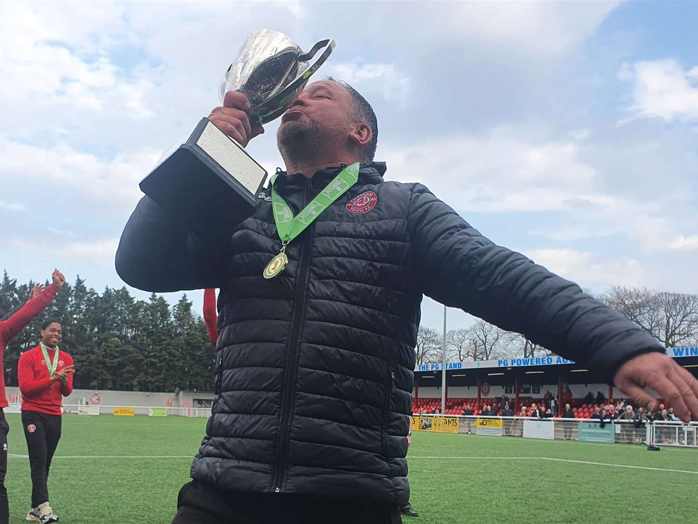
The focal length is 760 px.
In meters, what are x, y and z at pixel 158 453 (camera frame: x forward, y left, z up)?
(15.61, 3.90, -3.92)

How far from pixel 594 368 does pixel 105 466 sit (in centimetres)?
1221

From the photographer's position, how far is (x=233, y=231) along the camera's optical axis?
2.47 meters

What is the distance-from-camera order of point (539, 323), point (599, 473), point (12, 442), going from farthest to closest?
point (12, 442), point (599, 473), point (539, 323)

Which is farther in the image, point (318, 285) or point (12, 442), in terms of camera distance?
point (12, 442)

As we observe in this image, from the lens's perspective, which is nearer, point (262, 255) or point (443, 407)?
point (262, 255)

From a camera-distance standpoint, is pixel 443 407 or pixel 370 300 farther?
pixel 443 407

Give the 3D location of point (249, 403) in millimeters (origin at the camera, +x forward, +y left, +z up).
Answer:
(2273, 295, -421)

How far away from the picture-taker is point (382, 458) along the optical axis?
2.27m

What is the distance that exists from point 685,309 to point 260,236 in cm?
5781

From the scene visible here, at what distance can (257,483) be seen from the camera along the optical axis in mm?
2168

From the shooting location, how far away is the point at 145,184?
219 cm

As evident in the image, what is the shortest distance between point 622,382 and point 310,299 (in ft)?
3.01

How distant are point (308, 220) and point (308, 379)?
51 centimetres

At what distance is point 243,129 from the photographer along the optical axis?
7.72 ft

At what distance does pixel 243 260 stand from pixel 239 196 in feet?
0.96

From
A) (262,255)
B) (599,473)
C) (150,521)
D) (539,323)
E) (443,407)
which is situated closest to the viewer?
(539,323)

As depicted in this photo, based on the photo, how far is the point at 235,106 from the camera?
7.79 feet

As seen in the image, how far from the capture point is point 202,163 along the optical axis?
213cm

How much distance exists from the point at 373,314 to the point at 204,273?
614mm

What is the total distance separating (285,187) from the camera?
260cm

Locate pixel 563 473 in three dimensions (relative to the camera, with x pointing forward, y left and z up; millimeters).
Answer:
(13315, -3742, -3700)

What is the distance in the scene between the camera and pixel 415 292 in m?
2.42
